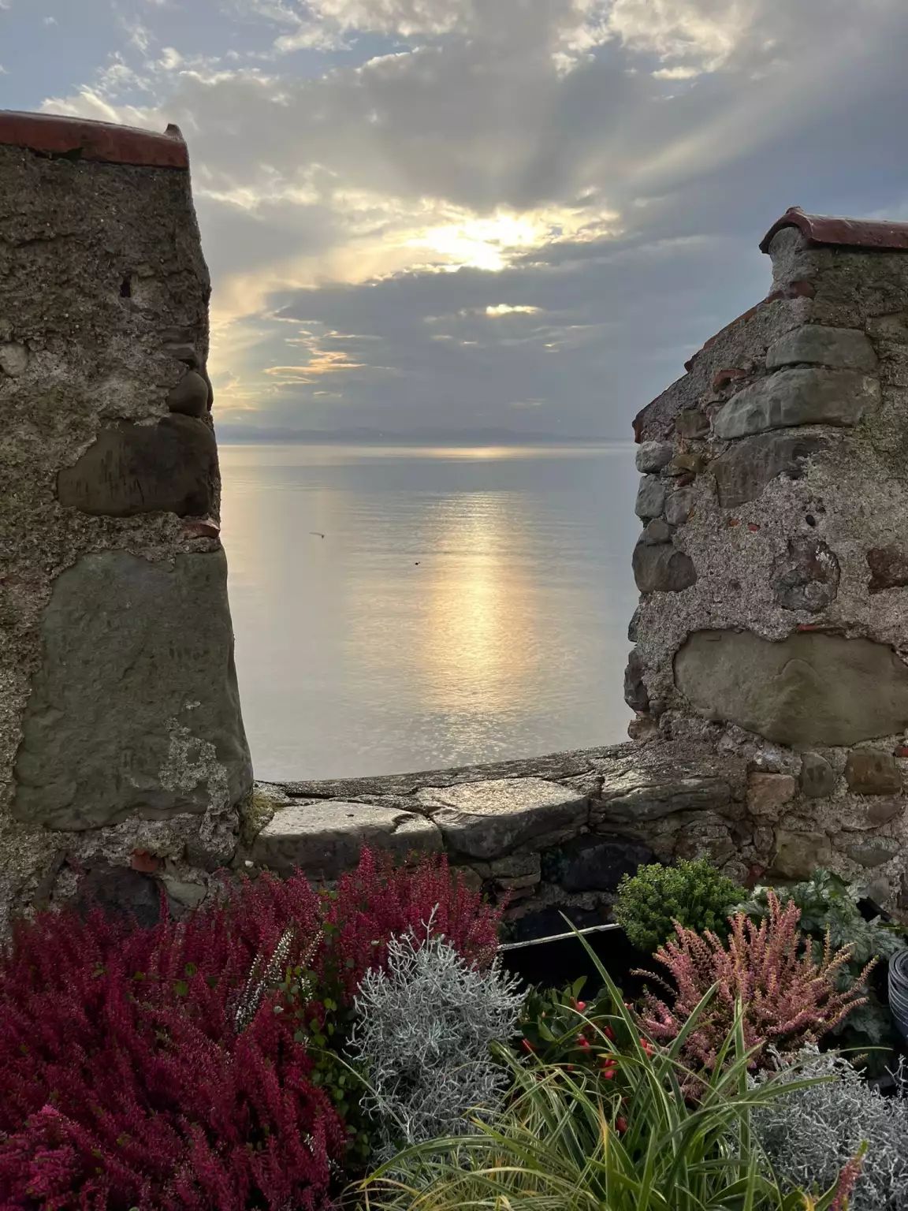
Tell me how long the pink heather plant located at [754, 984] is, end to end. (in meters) 0.30m.
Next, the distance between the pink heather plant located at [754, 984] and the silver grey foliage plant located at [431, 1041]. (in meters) 0.46m.
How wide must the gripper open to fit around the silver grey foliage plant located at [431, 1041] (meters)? 0.18m.
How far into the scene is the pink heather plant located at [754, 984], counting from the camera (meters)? 1.49m.
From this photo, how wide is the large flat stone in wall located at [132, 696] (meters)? 0.43m.
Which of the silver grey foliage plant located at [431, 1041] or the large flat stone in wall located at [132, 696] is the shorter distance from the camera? The silver grey foliage plant.
